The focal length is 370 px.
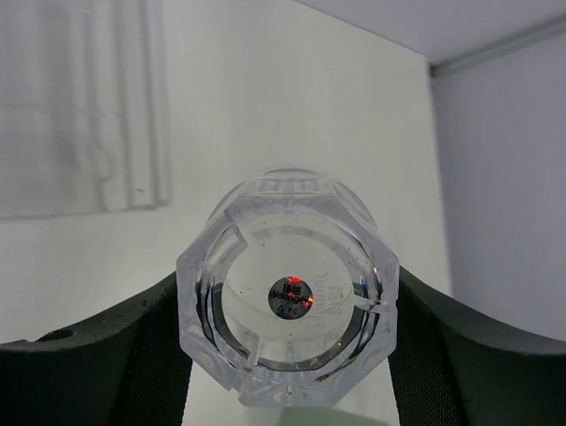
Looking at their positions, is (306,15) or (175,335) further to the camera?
(306,15)

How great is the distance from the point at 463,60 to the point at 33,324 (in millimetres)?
872

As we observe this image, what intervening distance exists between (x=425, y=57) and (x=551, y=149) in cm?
32.6

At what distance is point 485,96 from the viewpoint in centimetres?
75.6

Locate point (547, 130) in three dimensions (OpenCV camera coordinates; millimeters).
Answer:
(503, -157, 680)

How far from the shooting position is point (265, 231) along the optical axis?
0.097 meters

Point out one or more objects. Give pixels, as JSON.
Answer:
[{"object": "clear faceted plastic cup", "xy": [288, 297]}]

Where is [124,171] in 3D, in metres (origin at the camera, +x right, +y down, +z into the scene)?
(-0.156, -0.041, 0.366)

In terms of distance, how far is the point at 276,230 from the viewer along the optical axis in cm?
9.6

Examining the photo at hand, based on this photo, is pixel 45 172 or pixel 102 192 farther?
pixel 102 192

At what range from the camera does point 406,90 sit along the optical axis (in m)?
0.751

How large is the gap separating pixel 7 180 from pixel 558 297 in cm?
87.4

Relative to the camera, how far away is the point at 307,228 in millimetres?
96

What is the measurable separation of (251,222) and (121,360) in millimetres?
43

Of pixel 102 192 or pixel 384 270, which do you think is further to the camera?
pixel 102 192

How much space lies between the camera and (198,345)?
0.099 metres

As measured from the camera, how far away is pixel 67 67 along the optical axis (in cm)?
34.0

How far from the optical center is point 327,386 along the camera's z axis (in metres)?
0.098
